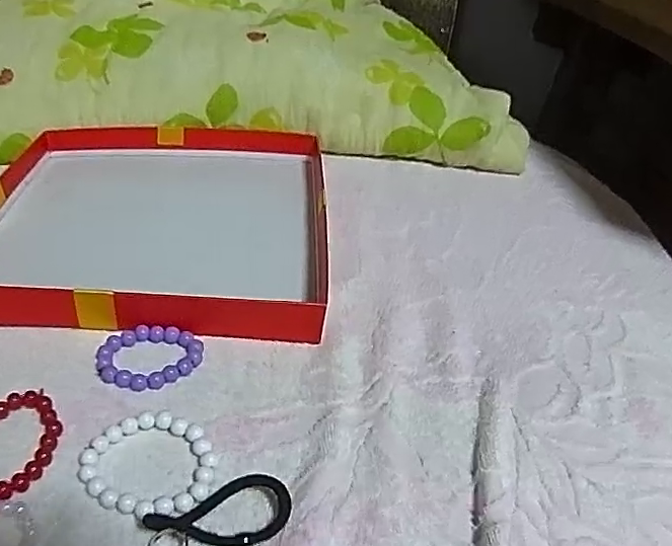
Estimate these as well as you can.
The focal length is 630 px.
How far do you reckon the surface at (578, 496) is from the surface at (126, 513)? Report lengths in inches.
9.5 in.

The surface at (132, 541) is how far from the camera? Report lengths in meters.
0.252 m.

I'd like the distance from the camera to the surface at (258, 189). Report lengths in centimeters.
53.1 cm.

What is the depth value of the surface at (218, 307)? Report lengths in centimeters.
36.0 cm.

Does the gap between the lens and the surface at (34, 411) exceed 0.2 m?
Yes.

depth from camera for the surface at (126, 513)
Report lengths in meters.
0.262 m.

